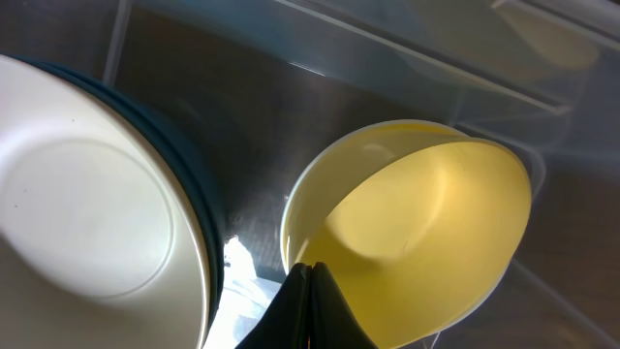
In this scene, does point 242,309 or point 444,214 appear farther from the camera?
point 242,309

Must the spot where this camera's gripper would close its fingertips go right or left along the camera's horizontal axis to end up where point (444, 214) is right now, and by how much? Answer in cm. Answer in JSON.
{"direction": "right", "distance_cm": 7.6}

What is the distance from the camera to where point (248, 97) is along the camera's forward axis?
19.5cm

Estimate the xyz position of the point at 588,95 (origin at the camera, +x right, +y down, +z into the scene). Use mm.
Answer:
(182, -50, 201)

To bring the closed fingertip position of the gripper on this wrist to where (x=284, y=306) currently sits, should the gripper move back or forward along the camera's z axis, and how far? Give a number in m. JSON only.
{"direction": "back", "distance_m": 0.030}

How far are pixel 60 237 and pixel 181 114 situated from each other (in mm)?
99

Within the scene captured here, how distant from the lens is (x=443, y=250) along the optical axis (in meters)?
0.17

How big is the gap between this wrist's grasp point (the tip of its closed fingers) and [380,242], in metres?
0.10

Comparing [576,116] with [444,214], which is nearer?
[444,214]

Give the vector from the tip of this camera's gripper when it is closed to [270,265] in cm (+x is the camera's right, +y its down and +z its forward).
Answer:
(-2.5, 2.9, 12.5)

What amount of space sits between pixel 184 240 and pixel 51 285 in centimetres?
8.5

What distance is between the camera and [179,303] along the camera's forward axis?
17.9 cm

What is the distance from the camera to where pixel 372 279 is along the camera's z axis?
0.18 metres

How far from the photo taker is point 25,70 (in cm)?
9.8

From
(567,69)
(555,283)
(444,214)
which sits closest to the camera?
(444,214)

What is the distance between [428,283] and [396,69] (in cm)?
12.7

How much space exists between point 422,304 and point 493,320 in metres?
0.11

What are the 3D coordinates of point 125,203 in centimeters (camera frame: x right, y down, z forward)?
(-10.4, 1.7, 17.8)

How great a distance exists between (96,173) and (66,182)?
18 millimetres

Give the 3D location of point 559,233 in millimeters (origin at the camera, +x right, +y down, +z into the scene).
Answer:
(180, 43, 222)

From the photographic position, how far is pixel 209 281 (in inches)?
4.96

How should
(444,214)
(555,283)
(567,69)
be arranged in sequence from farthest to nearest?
(555,283) → (567,69) → (444,214)

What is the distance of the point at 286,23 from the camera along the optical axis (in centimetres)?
18.6

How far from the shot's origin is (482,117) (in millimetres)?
201

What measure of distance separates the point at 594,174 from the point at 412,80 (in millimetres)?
144

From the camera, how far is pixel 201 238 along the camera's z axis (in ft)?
0.40
